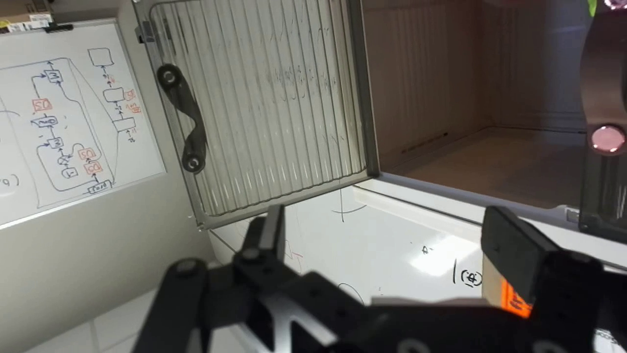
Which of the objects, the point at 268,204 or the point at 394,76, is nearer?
the point at 268,204

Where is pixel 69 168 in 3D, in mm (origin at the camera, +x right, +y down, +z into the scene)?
(-1241, -43, 1833)

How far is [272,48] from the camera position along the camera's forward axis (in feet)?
1.074

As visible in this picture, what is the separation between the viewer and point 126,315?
212.7 centimetres

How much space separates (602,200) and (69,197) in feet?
7.196

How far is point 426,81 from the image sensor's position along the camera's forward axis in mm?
476

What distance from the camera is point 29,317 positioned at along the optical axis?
194.9 cm

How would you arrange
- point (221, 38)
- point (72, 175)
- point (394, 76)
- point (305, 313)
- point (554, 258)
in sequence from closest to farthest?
point (305, 313) → point (554, 258) → point (221, 38) → point (394, 76) → point (72, 175)

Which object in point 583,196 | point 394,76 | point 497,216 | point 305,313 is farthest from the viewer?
point 394,76

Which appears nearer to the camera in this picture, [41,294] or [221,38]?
[221,38]

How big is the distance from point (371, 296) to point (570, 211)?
0.830 metres

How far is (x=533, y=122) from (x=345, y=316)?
1.720 feet

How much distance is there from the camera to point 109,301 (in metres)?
2.149

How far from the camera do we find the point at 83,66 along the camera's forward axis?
5.718ft

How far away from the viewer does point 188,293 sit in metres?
0.096

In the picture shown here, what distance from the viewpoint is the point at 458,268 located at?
2.349 feet

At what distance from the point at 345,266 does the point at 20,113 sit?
167.4 centimetres

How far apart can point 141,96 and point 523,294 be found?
207.9 centimetres

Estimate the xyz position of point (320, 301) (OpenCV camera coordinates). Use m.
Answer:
(0.002, 0.030, 0.088)

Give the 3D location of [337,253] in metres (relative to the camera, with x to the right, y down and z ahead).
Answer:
(0.073, 0.229, 1.077)

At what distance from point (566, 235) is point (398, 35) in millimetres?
289

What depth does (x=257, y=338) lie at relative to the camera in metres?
0.110

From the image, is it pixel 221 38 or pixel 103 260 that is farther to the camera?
pixel 103 260
